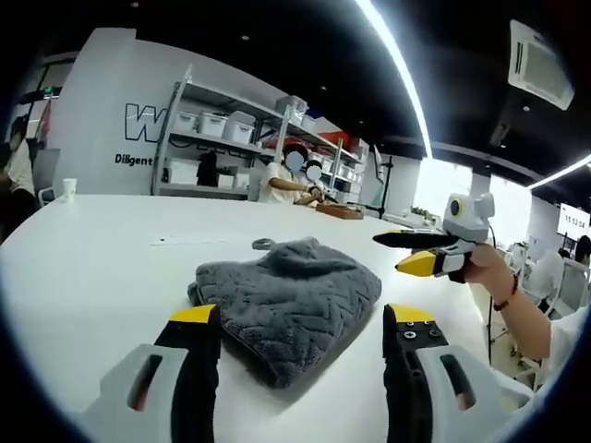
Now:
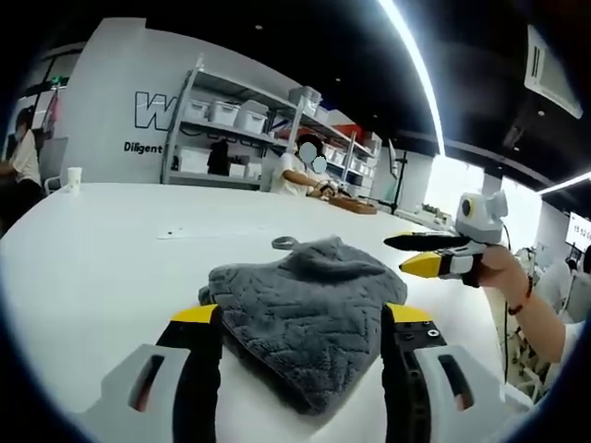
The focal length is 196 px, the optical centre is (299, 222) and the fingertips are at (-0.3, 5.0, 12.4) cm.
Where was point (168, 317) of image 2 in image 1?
[165, 316]
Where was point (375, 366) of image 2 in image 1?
[350, 352]
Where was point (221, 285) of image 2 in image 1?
[205, 278]
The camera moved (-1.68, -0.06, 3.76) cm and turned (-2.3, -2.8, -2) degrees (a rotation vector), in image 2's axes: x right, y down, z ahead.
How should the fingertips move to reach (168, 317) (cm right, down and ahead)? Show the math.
Same point in image 1: (165, 316)
Lens distortion: large, but it mostly cancels out here
Without the rotation = (165, 316) rotated by (2.3, 2.8, 2) degrees = (178, 299)
Parallax in y = 299 − 317 = -18 px
Pixels from centre = 299 − 222 = 77 px
Depth = (focal length × move down − pixels from centre × move ahead) ÷ parallax = (196 × (-0.06) − 77 × 3.76) ÷ (-18) = (-11.76 − 289.52) ÷ (-18) = -301.28 ÷ (-18) = 16.7 cm
Right of the camera ≈ -14.9 cm
Down from the camera ≈ 10.8 cm
Offset = (right, down, depth) − fingertips = (-14.9, 10.8, 16.7) − (-0.3, 5.0, 12.4) = (-14.6, 5.8, 4.3) cm
If I closed now, would that point be between the fingertips? no
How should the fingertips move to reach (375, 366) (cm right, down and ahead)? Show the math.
Same point in image 1: (350, 352)
Lens distortion: too large to triangulate
Depth by eye ≈ 15.7 cm
Right of the camera ≈ 8.2 cm
Down from the camera ≈ 15.7 cm
Offset = (right, down, depth) − fingertips = (8.2, 15.7, 15.7) − (-0.3, 5.0, 12.4) = (8.5, 10.7, 3.3) cm
If I closed now, would that point be between the fingertips? no
